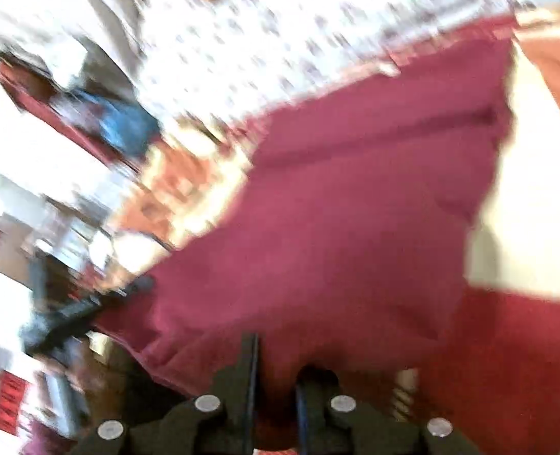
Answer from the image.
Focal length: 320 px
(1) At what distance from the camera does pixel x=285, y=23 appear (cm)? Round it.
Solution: Roughly 56 centimeters.
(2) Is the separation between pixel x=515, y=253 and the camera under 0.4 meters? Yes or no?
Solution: Yes.
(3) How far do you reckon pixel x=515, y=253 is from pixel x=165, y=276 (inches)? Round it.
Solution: Roughly 14 inches.
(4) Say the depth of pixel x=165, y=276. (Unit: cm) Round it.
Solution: Roughly 37 centimeters.
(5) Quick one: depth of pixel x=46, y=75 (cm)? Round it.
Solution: Roughly 115 centimeters.
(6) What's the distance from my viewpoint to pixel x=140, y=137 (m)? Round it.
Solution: Roughly 1.27 meters.
